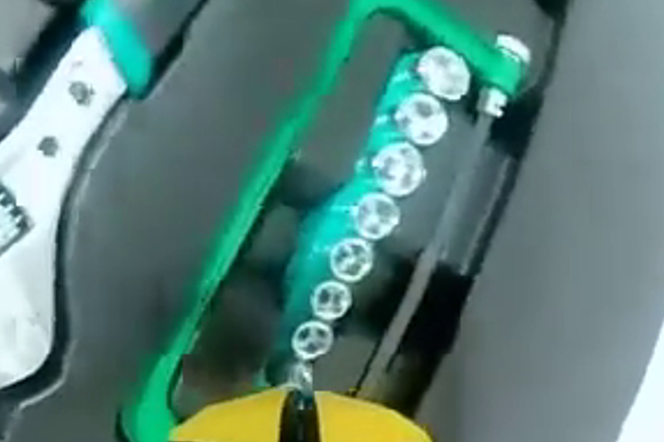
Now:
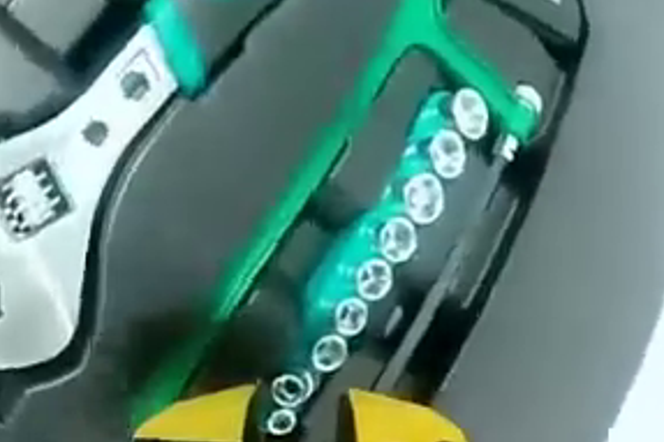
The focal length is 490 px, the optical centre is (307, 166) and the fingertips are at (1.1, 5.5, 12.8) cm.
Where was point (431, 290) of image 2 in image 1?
[420, 261]
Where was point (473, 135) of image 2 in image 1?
[451, 95]
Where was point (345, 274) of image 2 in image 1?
[321, 256]
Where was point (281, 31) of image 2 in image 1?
[228, 14]
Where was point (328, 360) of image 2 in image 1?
[312, 346]
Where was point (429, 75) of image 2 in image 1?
[397, 38]
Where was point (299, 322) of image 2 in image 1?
[280, 310]
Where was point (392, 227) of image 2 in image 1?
[369, 203]
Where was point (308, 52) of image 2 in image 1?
[260, 31]
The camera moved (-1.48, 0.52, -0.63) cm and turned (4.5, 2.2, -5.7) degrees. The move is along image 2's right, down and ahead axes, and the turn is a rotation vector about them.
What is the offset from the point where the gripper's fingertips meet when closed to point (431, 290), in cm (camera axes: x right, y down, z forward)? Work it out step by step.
Match in image 1: (420, 261)
Lens distortion: small
Without the rotation = (420, 261) rotated by (-4.5, -2.2, 5.7) degrees = (390, 311)
Disparity in x = 390 - 431 = -41 px
Pixels from centre = 390 - 307 = 83 px
Depth = (focal length × move right - pixels from centre × move ahead) / disparity = (490 × (-1.48) - 83 × (-0.63)) / (-41) = (-725.2 - (-52.29)) / (-41) = -672.91 / (-41) = 16.4 cm
Right of the camera ≈ 4.3 cm
Down from the camera ≈ 4.3 cm
Offset = (right, down, depth) - fingertips = (4.3, 4.3, 16.4) - (1.1, 5.5, 12.8) = (3.2, -1.2, 3.6) cm
Between the fingers? no
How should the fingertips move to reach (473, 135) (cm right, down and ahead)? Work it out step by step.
Match in image 1: (451, 95)
Lens distortion: small
Without the rotation = (451, 95) rotated by (-4.5, -2.2, 5.7) degrees = (434, 148)
Disparity in x = 434 - 473 = -39 px
Pixels from centre = 434 - 307 = 127 px
Depth = (focal length × move right - pixels from centre × move ahead) / disparity = (490 × (-1.48) - 127 × (-0.63)) / (-39) = (-725.2 - (-80.01)) / (-39) = -645.19 / (-39) = 16.5 cm
Right of the camera ≈ 5.8 cm
Down from the camera ≈ -1.1 cm
Offset = (right, down, depth) - fingertips = (5.8, -1.1, 16.5) - (1.1, 5.5, 12.8) = (4.7, -6.6, 3.7) cm
Between the fingers? no
